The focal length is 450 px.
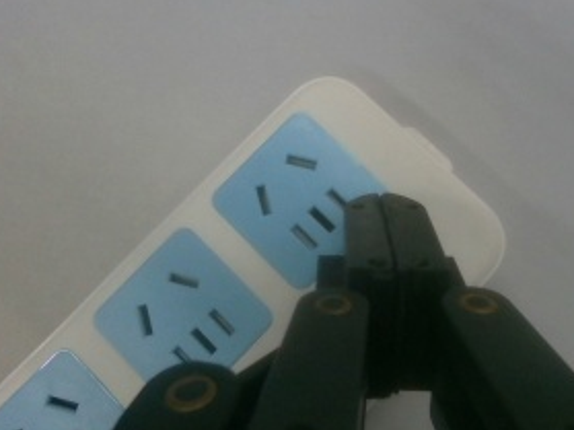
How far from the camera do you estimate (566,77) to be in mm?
137

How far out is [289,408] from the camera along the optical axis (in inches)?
2.07

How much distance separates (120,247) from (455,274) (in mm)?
113

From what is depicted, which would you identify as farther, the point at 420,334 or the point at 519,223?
the point at 519,223

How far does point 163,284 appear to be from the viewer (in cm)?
11.8

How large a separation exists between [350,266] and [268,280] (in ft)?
0.133

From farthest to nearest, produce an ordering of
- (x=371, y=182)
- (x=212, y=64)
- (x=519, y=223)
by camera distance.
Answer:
(x=212, y=64), (x=519, y=223), (x=371, y=182)

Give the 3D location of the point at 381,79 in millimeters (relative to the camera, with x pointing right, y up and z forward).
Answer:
(32, 46, 146)

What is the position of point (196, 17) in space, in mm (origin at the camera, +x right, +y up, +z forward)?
(-31, 69, 157)

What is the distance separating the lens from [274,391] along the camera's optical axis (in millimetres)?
55

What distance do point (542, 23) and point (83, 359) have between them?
0.560 ft

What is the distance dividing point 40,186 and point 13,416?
0.238 ft

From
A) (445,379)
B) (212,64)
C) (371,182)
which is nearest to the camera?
(445,379)

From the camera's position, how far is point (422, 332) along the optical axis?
0.077 metres

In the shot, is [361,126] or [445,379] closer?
[445,379]

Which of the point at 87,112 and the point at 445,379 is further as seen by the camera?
the point at 87,112

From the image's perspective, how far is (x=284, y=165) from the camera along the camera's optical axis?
11.7 cm

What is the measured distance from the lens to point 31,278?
0.156m

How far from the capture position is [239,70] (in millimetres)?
153

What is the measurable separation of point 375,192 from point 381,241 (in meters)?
0.033

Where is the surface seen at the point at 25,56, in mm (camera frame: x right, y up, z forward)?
(-90, 55, 165)

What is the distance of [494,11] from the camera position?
0.467 ft

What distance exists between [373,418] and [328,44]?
0.121 m
